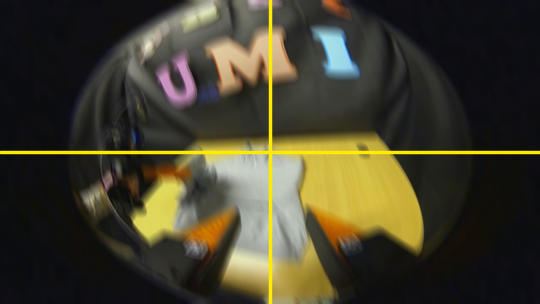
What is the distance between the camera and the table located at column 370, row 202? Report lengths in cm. 28.8 cm
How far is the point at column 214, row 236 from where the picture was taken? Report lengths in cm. 8.6 cm
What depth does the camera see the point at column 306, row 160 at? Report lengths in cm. 50.4 cm
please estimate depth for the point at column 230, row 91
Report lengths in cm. 55.4 cm
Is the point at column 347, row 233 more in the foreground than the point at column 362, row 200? yep
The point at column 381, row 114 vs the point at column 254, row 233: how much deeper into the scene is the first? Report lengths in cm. 19.6 cm
